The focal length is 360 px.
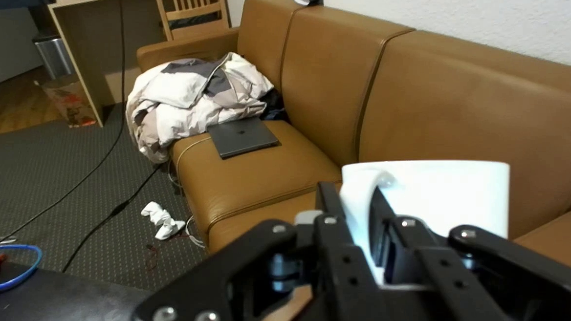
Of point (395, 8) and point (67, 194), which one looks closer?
point (395, 8)

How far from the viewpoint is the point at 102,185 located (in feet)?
7.14

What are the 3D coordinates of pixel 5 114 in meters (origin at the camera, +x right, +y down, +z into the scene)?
(-2.574, -0.426, 3.320)

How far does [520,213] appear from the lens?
0.66 metres

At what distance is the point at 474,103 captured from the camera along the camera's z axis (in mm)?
748

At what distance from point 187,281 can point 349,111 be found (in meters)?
1.08

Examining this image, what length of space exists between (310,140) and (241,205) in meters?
0.45

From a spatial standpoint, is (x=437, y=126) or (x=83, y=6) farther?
(x=83, y=6)

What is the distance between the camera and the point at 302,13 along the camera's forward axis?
1412 millimetres

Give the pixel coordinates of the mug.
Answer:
(445, 198)

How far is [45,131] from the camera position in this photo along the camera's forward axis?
2923 millimetres

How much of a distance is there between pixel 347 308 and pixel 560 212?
27.32 inches

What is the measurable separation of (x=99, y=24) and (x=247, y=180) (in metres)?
2.17

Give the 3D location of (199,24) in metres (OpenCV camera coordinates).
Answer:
(-0.636, -1.009, 2.681)

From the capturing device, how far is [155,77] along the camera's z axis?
1.71 meters

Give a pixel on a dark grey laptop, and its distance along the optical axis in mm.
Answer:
(242, 137), 1413 mm

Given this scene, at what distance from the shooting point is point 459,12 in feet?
2.96

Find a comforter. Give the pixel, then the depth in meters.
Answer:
(195, 96), 1.552 meters

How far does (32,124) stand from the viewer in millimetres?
3065

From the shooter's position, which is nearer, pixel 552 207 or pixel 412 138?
pixel 552 207
